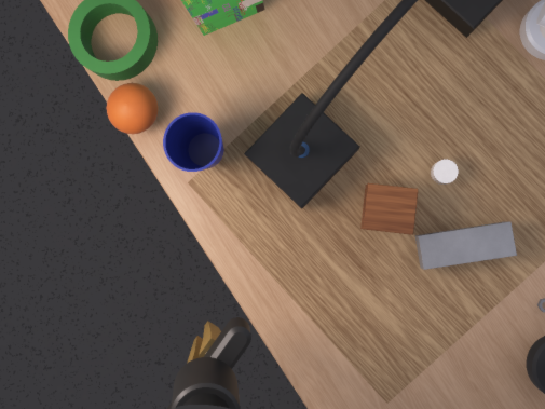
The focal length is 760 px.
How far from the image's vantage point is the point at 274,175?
0.944m

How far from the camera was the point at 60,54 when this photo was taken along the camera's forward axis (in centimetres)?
182.9

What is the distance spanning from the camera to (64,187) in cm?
182.1

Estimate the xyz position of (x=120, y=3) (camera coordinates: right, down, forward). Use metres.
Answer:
(-0.197, -0.260, 0.971)

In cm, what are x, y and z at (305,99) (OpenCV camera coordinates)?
(4.2, -13.1, 94.4)

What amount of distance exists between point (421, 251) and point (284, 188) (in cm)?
18.9

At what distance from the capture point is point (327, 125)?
94.1cm

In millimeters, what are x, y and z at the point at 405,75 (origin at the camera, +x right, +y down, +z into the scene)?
(174, -170, 993)

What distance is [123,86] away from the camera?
962 mm

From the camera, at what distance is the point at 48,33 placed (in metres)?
1.832

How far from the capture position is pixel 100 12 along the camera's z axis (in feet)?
3.274

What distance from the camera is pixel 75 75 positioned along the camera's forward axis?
1.825m

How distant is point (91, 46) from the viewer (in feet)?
3.340

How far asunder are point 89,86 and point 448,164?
43.87 inches
